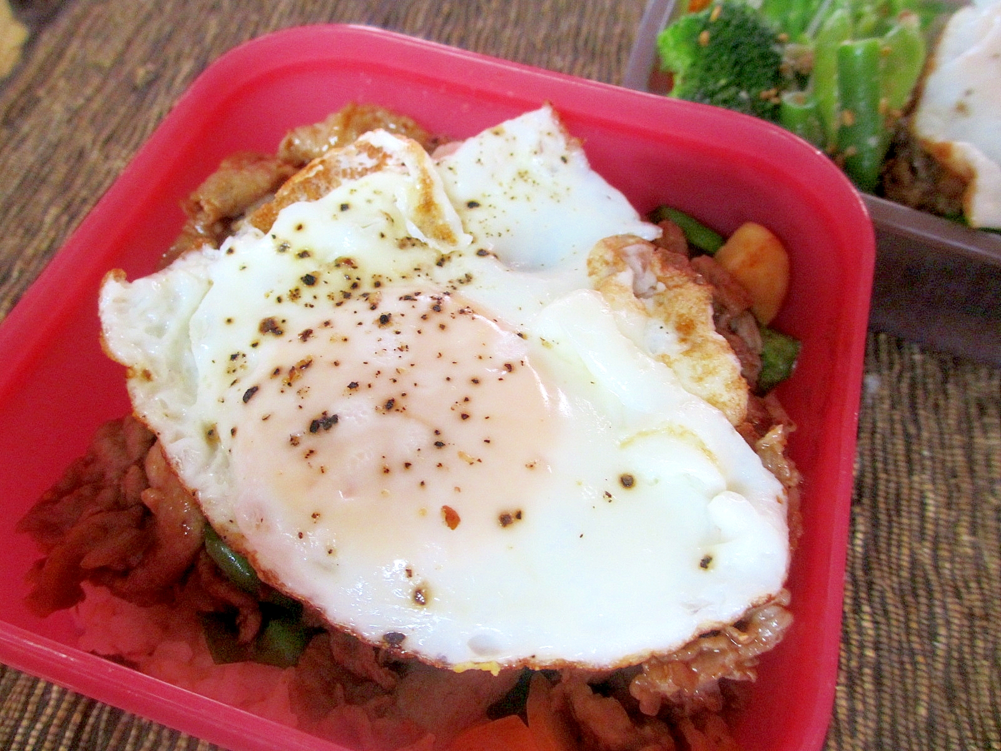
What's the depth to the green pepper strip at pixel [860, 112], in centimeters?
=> 18.4 cm.
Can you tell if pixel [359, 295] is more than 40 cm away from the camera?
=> No.
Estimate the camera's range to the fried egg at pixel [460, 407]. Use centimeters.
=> 14.2 cm.
